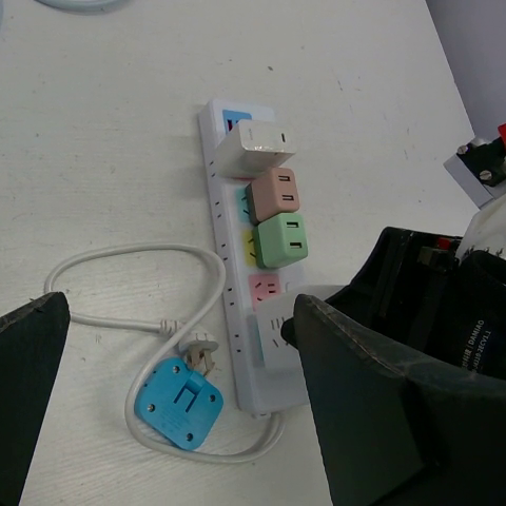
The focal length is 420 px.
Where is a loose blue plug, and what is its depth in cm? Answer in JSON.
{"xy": [178, 403], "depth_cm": 33.1}
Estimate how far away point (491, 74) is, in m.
0.670
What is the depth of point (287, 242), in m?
0.343
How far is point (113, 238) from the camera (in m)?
0.361
